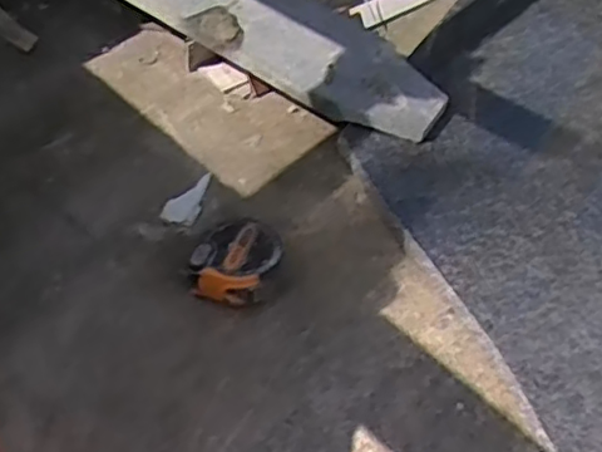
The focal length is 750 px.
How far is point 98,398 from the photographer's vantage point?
55.2 centimetres

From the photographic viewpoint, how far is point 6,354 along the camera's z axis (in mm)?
565

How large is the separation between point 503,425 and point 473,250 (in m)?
0.155

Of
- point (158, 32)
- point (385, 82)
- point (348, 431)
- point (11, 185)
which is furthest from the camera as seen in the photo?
point (158, 32)

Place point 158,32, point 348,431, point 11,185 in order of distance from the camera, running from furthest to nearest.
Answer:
1. point 158,32
2. point 11,185
3. point 348,431

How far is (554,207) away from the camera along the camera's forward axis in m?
0.704

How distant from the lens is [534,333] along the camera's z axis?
0.616 metres

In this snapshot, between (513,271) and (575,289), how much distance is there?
0.177 feet

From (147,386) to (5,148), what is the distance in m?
0.277

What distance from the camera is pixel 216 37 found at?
2.437 ft

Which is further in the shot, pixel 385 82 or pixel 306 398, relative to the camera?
pixel 385 82

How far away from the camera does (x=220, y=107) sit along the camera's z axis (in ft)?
2.515

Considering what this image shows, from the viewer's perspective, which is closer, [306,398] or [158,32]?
[306,398]

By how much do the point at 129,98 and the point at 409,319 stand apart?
363 millimetres

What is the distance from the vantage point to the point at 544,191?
0.718m

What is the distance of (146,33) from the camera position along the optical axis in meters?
0.824

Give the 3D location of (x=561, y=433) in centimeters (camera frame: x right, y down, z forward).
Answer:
(19.6, 15.6, 55.9)

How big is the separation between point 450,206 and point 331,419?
0.770 ft

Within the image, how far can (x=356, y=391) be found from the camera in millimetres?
581

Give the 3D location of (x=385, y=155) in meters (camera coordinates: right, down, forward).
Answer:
(0.082, -0.068, 0.718)

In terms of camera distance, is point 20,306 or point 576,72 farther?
point 576,72

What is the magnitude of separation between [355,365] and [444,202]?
18.3 centimetres

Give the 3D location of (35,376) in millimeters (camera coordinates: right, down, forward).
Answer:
(-198, 112, 558)
